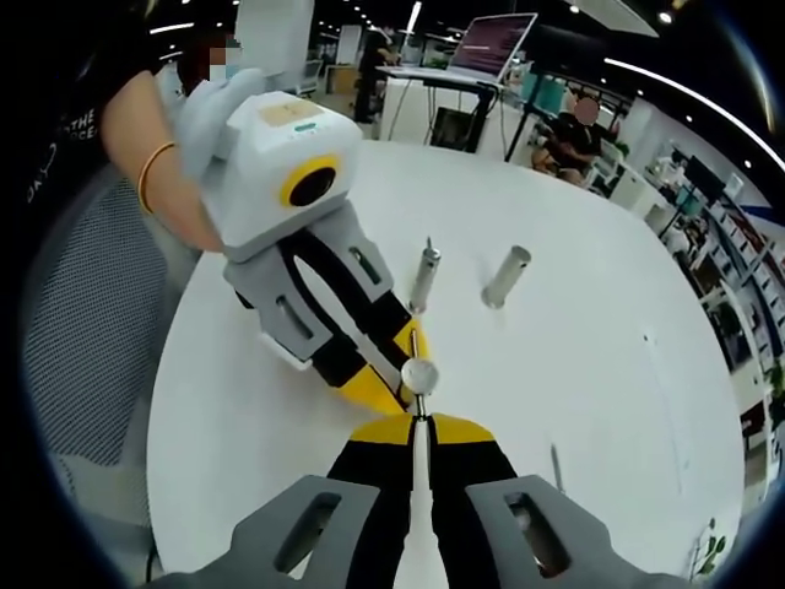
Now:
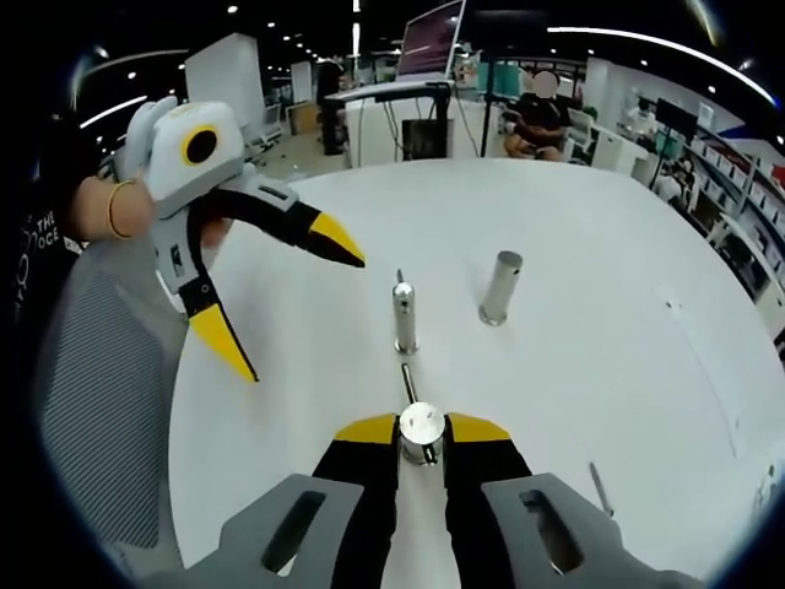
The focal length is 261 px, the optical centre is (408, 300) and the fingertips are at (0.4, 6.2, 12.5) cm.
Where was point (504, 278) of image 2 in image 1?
[511, 269]
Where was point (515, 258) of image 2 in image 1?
[525, 254]
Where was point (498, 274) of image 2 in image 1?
[508, 263]
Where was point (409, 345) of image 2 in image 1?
[419, 303]
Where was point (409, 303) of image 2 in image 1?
[434, 265]
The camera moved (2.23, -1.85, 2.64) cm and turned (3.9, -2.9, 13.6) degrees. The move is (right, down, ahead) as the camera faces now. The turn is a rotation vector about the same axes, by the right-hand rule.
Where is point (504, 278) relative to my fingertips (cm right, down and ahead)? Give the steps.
Match in image 1: (511, 269)
Lens distortion: too large to triangulate
Estimated depth ≈ 17.8 cm
Right of the camera ≈ 6.9 cm
Down from the camera ≈ -1.6 cm
Offset = (right, down, depth) - fingertips = (6.9, -1.6, 17.8) - (0.4, 6.2, 12.5) = (6.5, -7.8, 5.3) cm
Between the fingers? no
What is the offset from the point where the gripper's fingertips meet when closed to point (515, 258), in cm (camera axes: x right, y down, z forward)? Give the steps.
Match in image 1: (525, 254)
Lens distortion: too large to triangulate
Estimated depth ≈ 17.3 cm
Right of the camera ≈ 7.6 cm
Down from the camera ≈ -3.0 cm
Offset = (right, down, depth) - fingertips = (7.6, -3.0, 17.3) - (0.4, 6.2, 12.5) = (7.2, -9.2, 4.8) cm
Between the fingers? no
